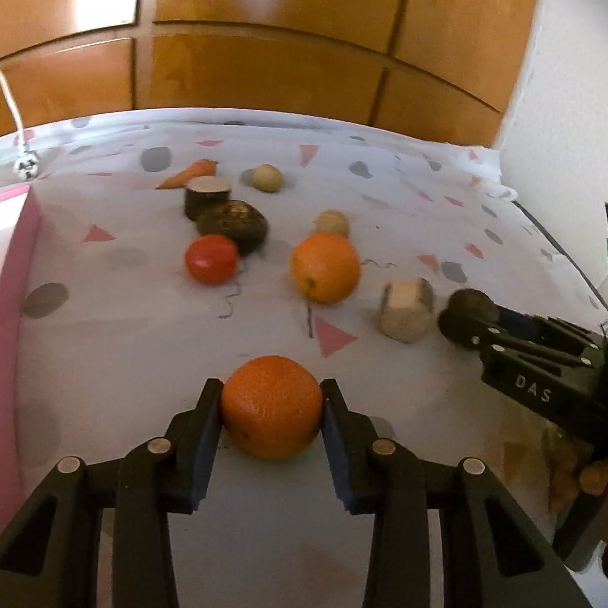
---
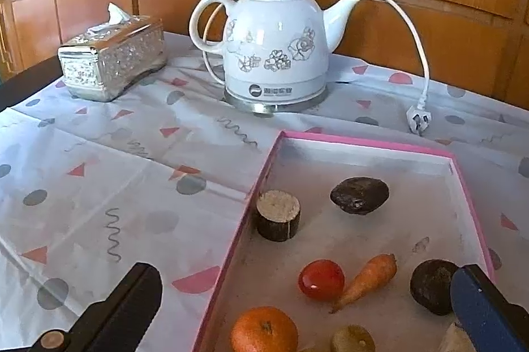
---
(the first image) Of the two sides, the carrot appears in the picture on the left.
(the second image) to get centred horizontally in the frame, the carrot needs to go left.
